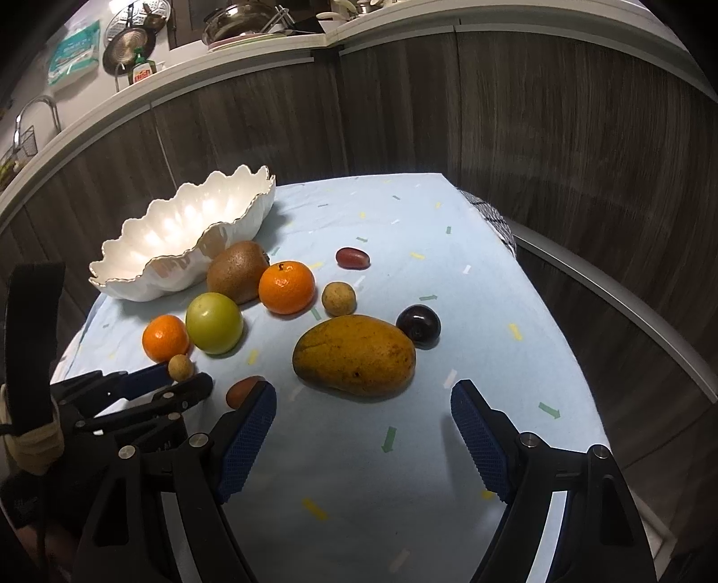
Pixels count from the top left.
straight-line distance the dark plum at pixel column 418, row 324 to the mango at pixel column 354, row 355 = 5.0 centimetres
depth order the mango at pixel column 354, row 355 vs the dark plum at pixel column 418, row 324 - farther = the dark plum
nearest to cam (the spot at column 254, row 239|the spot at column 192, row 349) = the spot at column 192, row 349
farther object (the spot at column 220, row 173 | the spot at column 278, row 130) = the spot at column 278, row 130
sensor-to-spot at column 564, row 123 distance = 22.0 centimetres
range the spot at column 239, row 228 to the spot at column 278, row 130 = 45.8 centimetres
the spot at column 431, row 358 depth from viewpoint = 17.6 centimetres
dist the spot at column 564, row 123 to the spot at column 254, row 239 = 43.5 centimetres
